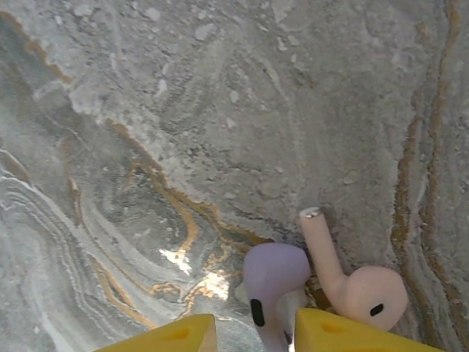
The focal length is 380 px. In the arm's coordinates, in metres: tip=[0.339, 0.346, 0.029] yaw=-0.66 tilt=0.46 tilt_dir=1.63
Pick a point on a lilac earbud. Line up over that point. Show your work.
Lilac earbud: at (270, 286)
Where the gripper would land: (254, 328)
Offset right in the image ≈ 0.004 m
Offset up in the image ≈ 0.012 m
Image right, in the arm's axes = (cos(yaw), sin(yaw)) = (cos(-0.66), sin(-0.66)) = (0.790, -0.613)
Image up, in the arm's axes = (-sin(yaw), cos(yaw)) = (0.613, 0.790)
Move = offset right × image right + offset up × image up = 0.004 × (0.790, -0.613) + 0.012 × (0.613, 0.790) = (0.011, 0.007) m
Target = tip + move = (0.339, 0.346) + (0.011, 0.007) = (0.350, 0.353) m
Distance to move = √(0.011² + 0.007²) = 0.013 m
Already lined up (within 0.02 m)? 0.013 < 0.02, so yes
